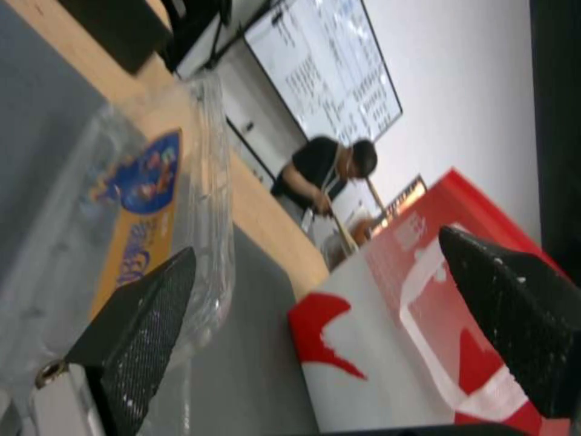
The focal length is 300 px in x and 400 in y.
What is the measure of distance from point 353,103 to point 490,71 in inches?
59.19

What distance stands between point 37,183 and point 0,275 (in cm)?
6.7

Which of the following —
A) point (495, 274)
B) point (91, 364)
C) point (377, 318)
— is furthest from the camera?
point (377, 318)

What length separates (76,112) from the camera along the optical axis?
0.922ft

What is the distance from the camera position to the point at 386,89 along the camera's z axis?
115.59 inches

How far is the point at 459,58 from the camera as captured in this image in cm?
291.7

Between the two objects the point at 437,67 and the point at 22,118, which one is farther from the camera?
the point at 437,67

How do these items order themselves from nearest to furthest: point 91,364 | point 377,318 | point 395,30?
point 91,364 < point 377,318 < point 395,30

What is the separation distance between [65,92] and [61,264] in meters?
0.159

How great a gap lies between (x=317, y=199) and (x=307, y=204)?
3.20 inches

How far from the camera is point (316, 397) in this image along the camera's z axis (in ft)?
1.242

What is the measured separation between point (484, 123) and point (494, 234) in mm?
3711

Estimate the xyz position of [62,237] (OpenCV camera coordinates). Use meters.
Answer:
(-0.159, 0.008, 0.203)

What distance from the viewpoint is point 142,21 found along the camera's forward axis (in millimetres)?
386

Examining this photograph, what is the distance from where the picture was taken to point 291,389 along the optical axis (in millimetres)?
363

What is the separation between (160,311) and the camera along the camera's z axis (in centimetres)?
8.7

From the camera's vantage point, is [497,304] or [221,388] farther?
[221,388]

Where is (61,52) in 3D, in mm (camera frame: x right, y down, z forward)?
(-245, -136, 310)

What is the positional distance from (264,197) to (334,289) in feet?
1.086

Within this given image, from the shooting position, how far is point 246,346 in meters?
0.332

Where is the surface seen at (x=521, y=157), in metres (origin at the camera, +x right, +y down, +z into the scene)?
(2.889, -0.605, 3.648)

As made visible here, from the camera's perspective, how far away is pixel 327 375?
375 mm

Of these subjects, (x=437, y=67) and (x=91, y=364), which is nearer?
(x=91, y=364)
